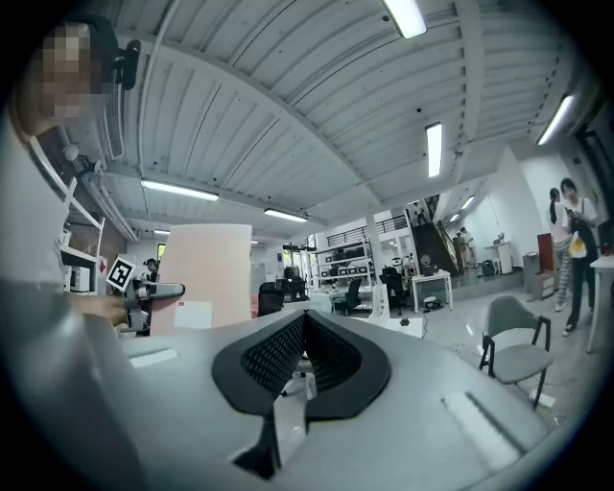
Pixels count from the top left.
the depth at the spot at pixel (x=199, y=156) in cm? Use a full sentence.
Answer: Looking through the camera, the spot at pixel (x=199, y=156) is about 164 cm away.
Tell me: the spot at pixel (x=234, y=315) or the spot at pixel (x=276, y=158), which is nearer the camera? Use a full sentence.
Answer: Of the spot at pixel (x=276, y=158) and the spot at pixel (x=234, y=315), the one nearer the lens is the spot at pixel (x=234, y=315).
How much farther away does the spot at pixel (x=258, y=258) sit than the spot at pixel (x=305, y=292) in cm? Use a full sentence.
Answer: Subtracting the depth of the spot at pixel (x=305, y=292) from that of the spot at pixel (x=258, y=258) gives 69 cm.
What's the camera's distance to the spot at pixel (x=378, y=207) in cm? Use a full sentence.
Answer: The distance between the lens and the spot at pixel (x=378, y=207) is 382 cm.
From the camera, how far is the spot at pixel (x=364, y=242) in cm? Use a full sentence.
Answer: From where the picture was taken, the spot at pixel (x=364, y=242) is about 354 cm away.
